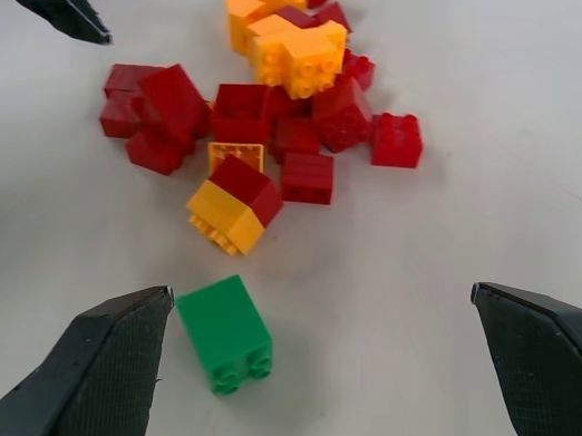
Grasp planning: width of the green block?
=> ~29mm.
How big is the green block along its longest side?
=> ~44mm.
How far back from the lens is the green block?
=> ~177mm.
